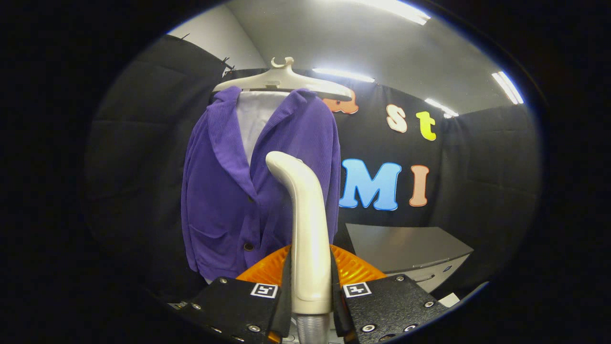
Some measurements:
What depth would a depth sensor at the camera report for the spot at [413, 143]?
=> 33.7 inches
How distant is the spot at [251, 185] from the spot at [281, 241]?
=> 5.4 inches
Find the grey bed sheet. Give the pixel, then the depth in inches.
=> I'd need a view that shows the grey bed sheet, and this one doesn't.
